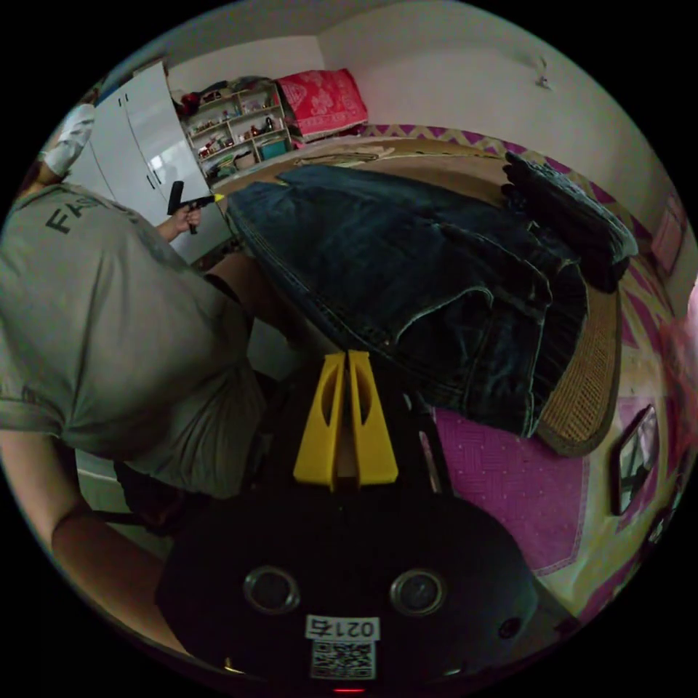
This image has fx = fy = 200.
[INFO] distance between the spot at pixel (340,183) and the spot at pixel (398,196) (mm): 250
[INFO] the spot at pixel (459,182) distance to camera (mm): 523
[INFO] the spot at pixel (329,178) depth value (mm): 610
[INFO] viewer distance to the spot at pixel (398,196) (mm): 447
[INFO] the spot at pixel (503,244) distance from the spot at pixel (329,178) (mm): 669
[INFO] the spot at pixel (234,209)/the spot at pixel (182,247) farther from lens: spot at pixel (182,247)
